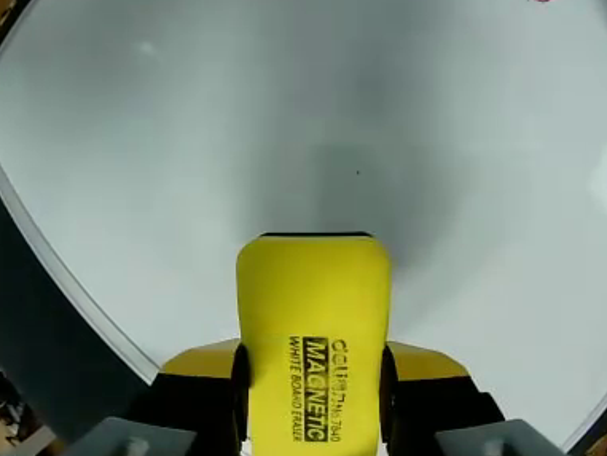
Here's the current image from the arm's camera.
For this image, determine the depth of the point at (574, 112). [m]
0.146
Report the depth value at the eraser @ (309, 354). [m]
0.094
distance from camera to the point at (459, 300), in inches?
6.3
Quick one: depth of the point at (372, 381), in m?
0.092
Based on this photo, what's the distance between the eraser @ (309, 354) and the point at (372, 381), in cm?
2.1
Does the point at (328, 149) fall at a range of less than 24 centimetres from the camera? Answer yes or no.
Yes
